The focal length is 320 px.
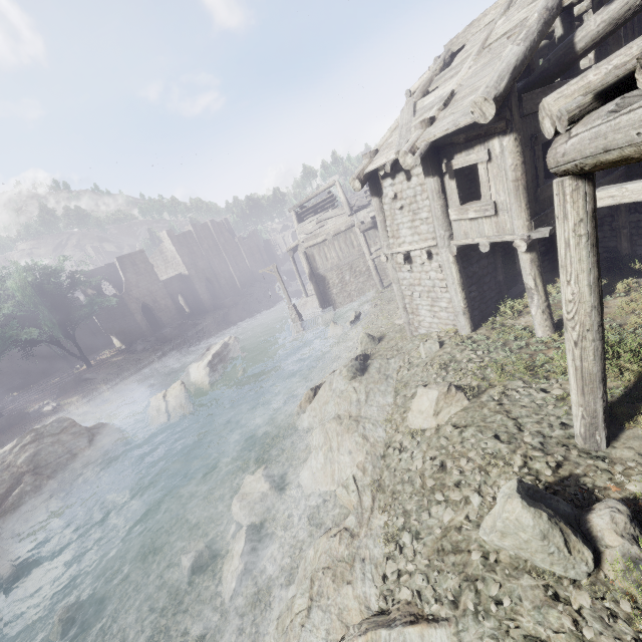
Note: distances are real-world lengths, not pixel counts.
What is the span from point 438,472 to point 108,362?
123 feet

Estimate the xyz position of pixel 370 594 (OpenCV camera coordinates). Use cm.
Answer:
(82, 454, 533)

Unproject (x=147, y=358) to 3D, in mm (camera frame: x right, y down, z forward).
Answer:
(-18261, 3970, 33875)

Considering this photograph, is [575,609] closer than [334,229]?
Yes

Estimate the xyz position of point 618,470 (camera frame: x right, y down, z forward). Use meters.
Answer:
(4.35, 2.19, 4.69)

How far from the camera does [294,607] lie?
18.5ft

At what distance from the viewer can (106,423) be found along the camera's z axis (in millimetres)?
18984

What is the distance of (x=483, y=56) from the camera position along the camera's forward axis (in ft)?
28.5

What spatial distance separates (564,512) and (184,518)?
10957 mm

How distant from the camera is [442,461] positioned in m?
6.35

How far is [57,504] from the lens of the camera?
14.1 meters

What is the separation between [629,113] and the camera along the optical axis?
2.61 meters

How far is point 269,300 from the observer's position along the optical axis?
47.3m

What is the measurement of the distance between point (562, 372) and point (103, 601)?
1343 cm

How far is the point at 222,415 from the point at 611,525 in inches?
643

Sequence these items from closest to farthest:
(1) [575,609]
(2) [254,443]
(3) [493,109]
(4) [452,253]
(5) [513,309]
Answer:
(1) [575,609] < (3) [493,109] < (4) [452,253] < (5) [513,309] < (2) [254,443]

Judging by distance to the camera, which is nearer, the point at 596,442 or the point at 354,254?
the point at 596,442

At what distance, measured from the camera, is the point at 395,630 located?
14.2 ft

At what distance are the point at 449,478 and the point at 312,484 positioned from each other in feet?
13.7

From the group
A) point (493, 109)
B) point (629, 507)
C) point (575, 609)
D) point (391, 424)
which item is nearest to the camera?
point (575, 609)

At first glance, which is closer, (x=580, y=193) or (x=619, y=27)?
(x=580, y=193)

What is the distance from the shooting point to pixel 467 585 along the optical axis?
14.3 feet

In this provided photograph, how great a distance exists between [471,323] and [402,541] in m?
6.81
